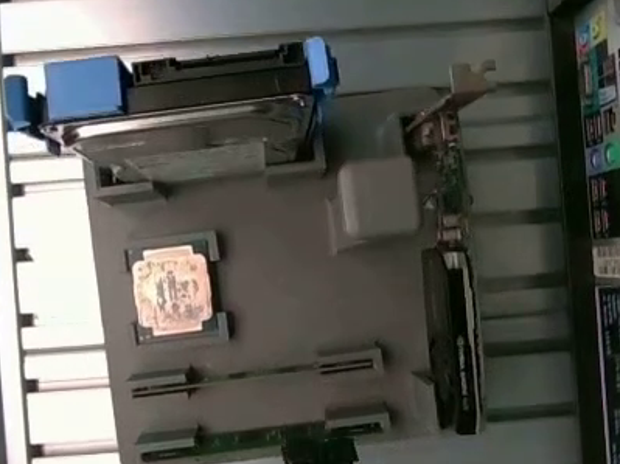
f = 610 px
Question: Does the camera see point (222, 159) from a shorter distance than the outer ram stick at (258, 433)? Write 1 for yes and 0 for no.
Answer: 1

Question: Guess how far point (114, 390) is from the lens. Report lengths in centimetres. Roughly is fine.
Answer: Around 36 cm

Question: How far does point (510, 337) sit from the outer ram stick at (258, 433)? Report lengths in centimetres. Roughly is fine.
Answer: Around 16 cm

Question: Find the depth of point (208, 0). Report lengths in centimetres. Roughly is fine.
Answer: Around 38 cm

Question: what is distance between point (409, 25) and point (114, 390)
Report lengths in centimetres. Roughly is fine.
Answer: Around 28 cm

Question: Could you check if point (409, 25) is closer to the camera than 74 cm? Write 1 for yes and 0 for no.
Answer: 1

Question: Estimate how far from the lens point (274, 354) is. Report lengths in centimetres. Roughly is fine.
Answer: Around 36 cm

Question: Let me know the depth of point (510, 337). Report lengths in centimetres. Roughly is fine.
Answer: Around 38 cm

